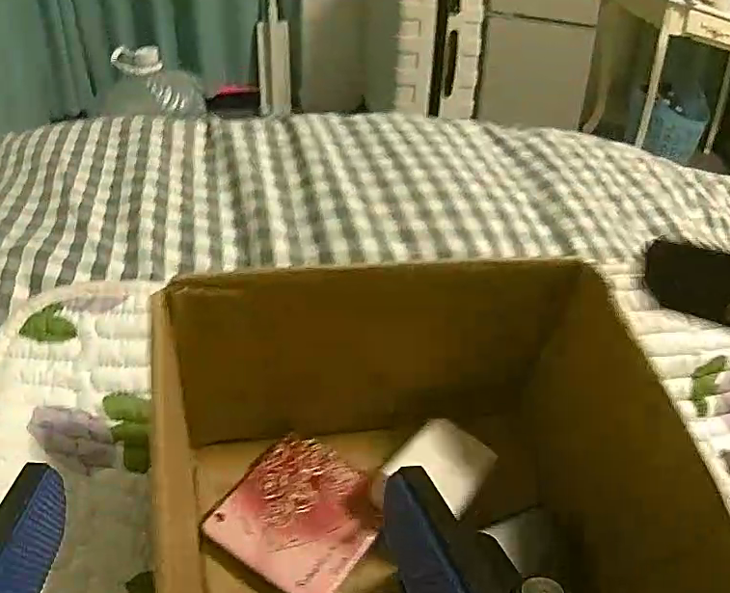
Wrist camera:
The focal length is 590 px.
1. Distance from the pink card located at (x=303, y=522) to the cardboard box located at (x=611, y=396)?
14.6 cm
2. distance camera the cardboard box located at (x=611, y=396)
23.9 cm
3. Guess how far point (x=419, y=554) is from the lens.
9.5 cm
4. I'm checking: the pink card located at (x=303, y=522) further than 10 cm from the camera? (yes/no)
yes
